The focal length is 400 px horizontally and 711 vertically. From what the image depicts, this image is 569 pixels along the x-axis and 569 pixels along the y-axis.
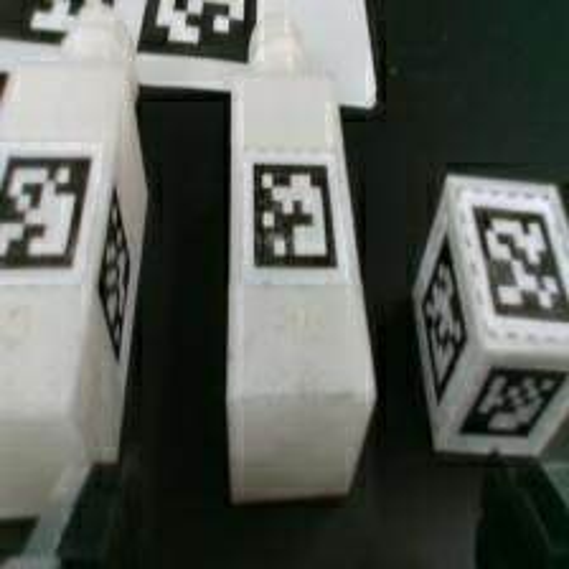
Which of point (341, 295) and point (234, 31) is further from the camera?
point (234, 31)

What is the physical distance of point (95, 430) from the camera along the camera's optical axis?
0.09m

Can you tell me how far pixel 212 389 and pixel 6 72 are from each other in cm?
11.2

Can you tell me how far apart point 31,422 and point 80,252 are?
0.074 feet

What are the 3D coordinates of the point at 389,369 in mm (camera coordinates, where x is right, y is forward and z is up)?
(30, 119, -15)

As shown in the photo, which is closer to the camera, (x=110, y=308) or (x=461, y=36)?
(x=110, y=308)

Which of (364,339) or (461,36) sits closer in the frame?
(364,339)

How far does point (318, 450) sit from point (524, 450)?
0.06 m

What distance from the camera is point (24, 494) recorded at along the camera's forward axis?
8.9 centimetres

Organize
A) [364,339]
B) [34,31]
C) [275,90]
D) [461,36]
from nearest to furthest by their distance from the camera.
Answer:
[364,339]
[275,90]
[34,31]
[461,36]

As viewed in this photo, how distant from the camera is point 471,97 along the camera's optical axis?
0.17 meters

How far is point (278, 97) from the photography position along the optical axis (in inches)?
4.45

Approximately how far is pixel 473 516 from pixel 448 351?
0.084 feet

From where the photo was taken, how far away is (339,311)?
0.288 feet

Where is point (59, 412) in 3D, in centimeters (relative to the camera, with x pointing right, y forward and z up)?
(-4.3, 7.6, -1.4)

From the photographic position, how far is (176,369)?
0.11 metres

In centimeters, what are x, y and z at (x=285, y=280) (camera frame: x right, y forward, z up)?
(-0.1, 9.0, 0.0)

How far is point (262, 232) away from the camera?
95 millimetres

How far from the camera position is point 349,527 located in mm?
102

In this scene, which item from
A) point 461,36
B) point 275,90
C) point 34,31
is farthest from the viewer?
point 461,36

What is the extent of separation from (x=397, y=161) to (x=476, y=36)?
0.07 meters

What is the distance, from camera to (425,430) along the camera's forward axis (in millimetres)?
113
